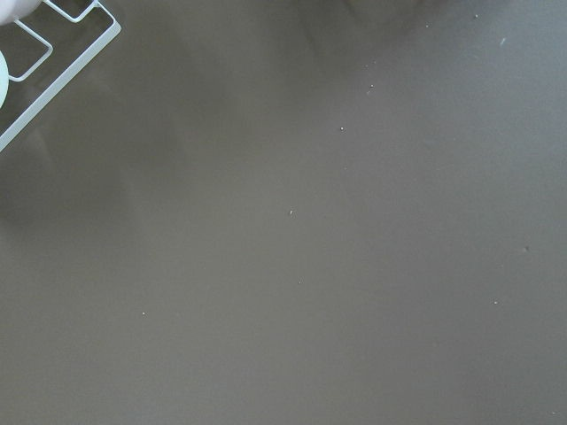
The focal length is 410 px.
Q: If I drew a straight line from the point at (379, 50) to the point at (535, 217), how long would it be (inches)? No need to be exact. Number only.
A: 8
Q: Let me know the depth of the point at (447, 182). (in inches) No need to be exact. Number only.
A: 15
Q: How far does the camera sit from the point at (156, 278) (inches)? No need to be exact. Number only.
A: 15
Q: If I'm looking through this camera, how far away is the point at (379, 50) (inches)? No need to be exact. Number only.
A: 15
Q: Where along the depth axis is the point at (399, 133), counting from the camera (inches)? No need to be exact. Number only.
A: 15
Q: Estimate the distance from the camera to the point at (381, 282). (in inches) No need to be exact. Number only.
A: 15
Q: How far away from the viewer does the point at (535, 217) sit (inches)? No need to be exact. Number only.
A: 15
